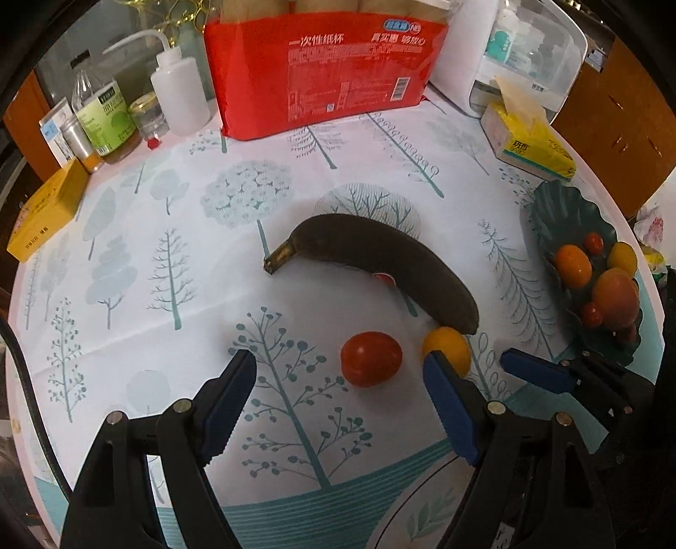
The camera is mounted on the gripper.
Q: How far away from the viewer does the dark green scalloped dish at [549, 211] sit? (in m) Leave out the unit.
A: 0.214
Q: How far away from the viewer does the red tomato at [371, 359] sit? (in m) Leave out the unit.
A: 0.136
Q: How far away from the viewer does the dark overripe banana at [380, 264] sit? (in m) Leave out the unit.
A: 0.163
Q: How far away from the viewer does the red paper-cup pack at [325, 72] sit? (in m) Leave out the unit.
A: 0.193
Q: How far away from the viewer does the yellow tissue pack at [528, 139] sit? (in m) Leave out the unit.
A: 0.218
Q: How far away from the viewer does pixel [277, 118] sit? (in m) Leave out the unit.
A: 0.229
